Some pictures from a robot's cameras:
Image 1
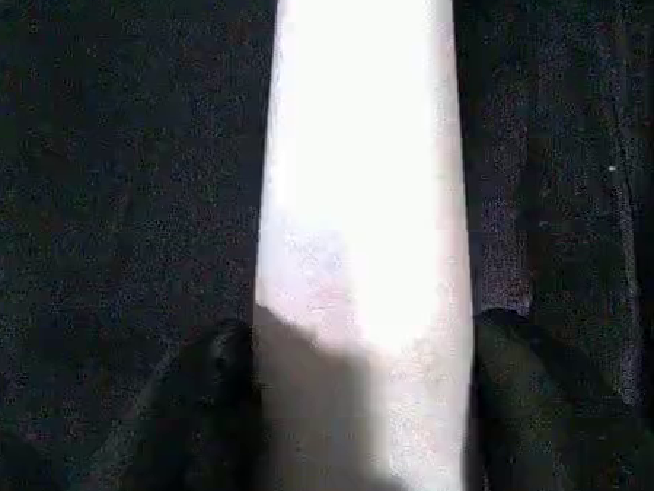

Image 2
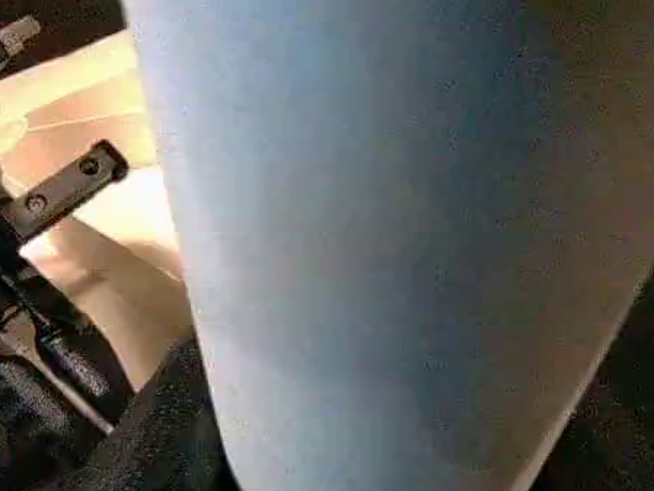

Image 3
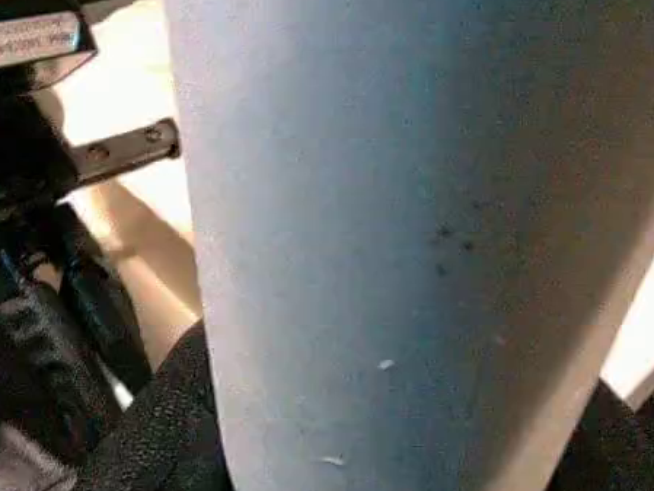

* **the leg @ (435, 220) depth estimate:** 44 millimeters.
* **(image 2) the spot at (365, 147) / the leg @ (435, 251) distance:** 10 millimeters.
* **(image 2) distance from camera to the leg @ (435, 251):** 45 millimeters.
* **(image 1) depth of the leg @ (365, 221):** 95 millimeters.
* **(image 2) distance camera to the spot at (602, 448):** 75 millimeters.
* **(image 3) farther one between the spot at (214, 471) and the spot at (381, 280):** The spot at (214, 471).
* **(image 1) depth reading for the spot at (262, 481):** 90 millimeters.
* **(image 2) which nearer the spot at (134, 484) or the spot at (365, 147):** The spot at (365, 147).
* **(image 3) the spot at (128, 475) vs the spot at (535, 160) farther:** The spot at (128, 475).
